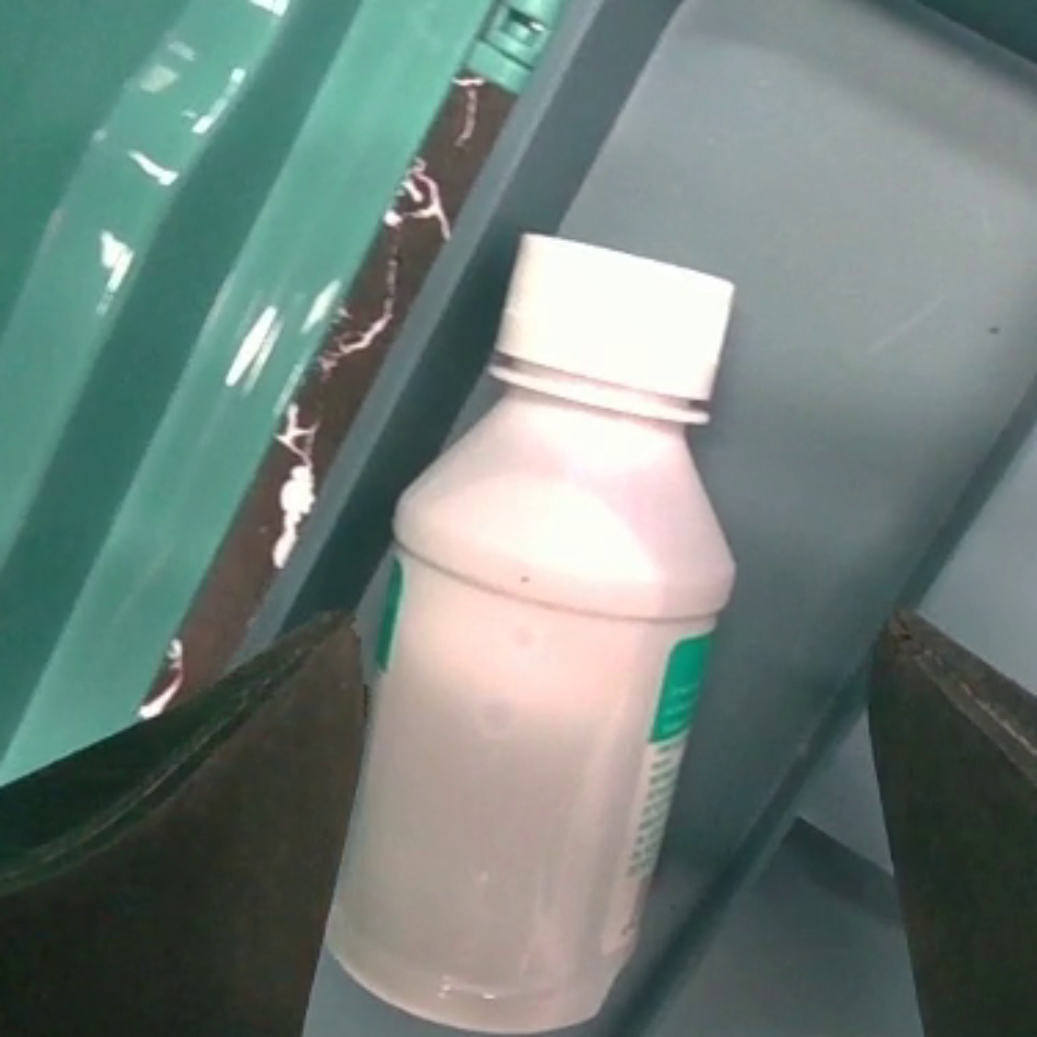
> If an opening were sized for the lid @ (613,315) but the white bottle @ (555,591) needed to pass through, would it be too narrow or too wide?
too narrow
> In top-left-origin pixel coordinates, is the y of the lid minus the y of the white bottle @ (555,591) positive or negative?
negative
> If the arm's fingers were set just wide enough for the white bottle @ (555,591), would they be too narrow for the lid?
no
